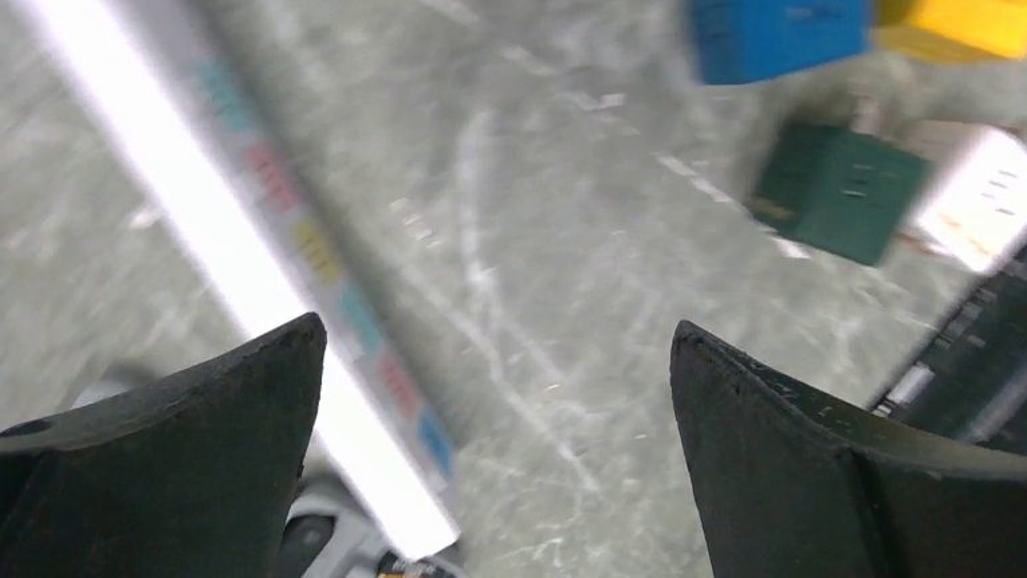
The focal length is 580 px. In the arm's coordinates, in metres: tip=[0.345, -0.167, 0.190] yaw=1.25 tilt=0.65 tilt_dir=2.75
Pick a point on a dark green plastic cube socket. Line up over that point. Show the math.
Dark green plastic cube socket: at (841, 181)
Where the gripper would land: (493, 214)
Offset right in the picture ≈ 0.163 m
Offset up in the picture ≈ 0.026 m
Picture right, in the arm's axes = (cos(yaw), sin(yaw)) = (cos(1.25), sin(1.25)) = (0.315, 0.949)
Picture up, in the arm's axes = (-sin(yaw), cos(yaw)) = (-0.949, 0.315)
Move = offset right × picture right + offset up × picture up = 0.163 × (0.315, 0.949) + 0.026 × (-0.949, 0.315) = (0.027, 0.163) m
Goal = tip + move = (0.345, -0.167) + (0.027, 0.163) = (0.372, -0.004) m
Distance to move = √(0.027² + 0.163²) = 0.165 m
Lined up to begin with (within 0.02 m)? 0.165 ≥ 0.02, so no
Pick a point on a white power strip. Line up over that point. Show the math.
White power strip: at (122, 34)
Where the gripper would land: (493, 214)
Offset right in the picture ≈ -0.139 m
Offset up in the picture ≈ 0.081 m
Picture right, in the arm's axes = (cos(yaw), sin(yaw)) = (cos(1.25), sin(1.25)) = (0.315, 0.949)
Picture up, in the arm's axes = (-sin(yaw), cos(yaw)) = (-0.949, 0.315)
Move = offset right × picture right + offset up × picture up = -0.139 × (0.315, 0.949) + 0.081 × (-0.949, 0.315) = (-0.121, -0.106) m
Goal = tip + move = (0.345, -0.167) + (-0.121, -0.106) = (0.224, -0.273) m
Distance to move = √((-0.121)² + (-0.106)²) = 0.161 m
Lined up to begin with (within 0.02 m)? 0.161 ≥ 0.02, so no
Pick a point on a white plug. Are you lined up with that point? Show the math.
White plug: at (990, 196)
Where the gripper would land: (493, 214)
Offset right in the picture ≈ 0.240 m
Offset up in the picture ≈ 0.020 m
Picture right, in the arm's axes = (cos(yaw), sin(yaw)) = (cos(1.25), sin(1.25)) = (0.315, 0.949)
Picture up, in the arm's axes = (-sin(yaw), cos(yaw)) = (-0.949, 0.315)
Move = offset right × picture right + offset up × picture up = 0.240 × (0.315, 0.949) + 0.020 × (-0.949, 0.315) = (0.057, 0.234) m
Goal = tip + move = (0.345, -0.167) + (0.057, 0.234) = (0.402, 0.067) m
Distance to move = √(0.057² + 0.234²) = 0.241 m
Lined up (within 0.02 m)? 0.241 ≥ 0.02, so no
